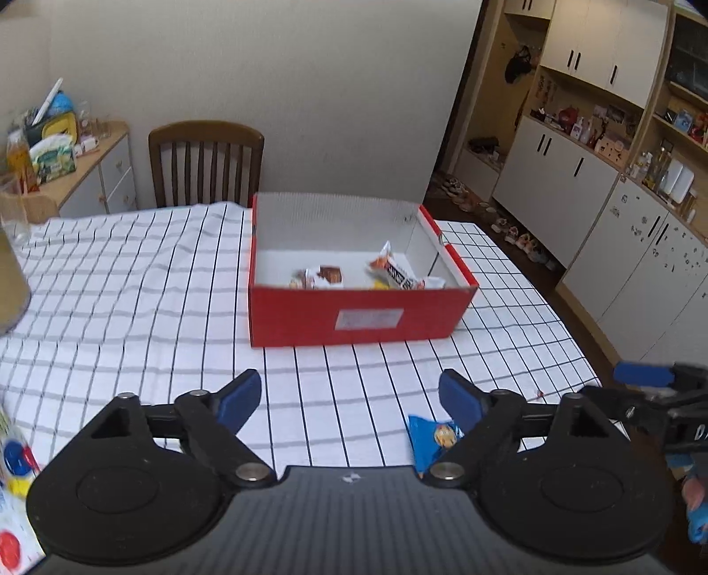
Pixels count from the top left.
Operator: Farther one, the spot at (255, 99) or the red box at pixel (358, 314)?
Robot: The spot at (255, 99).
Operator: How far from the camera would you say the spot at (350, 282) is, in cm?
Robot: 50.7 cm.
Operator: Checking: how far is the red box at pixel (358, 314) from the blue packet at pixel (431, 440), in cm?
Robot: 16.0 cm.
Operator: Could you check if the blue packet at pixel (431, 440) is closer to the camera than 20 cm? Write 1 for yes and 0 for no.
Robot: 0
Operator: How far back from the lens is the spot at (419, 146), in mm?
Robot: 1270 mm.
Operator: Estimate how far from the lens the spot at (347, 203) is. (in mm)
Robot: 502 mm.
